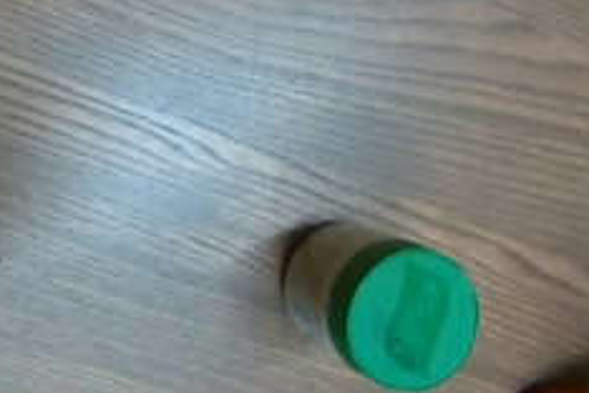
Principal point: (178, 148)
- Give the 3D coordinates of the green-lidded jar relative to the camera origin, in centimeters, with the axis convention x forward, y left, z up.
= [36.0, -8.8, -6.4]
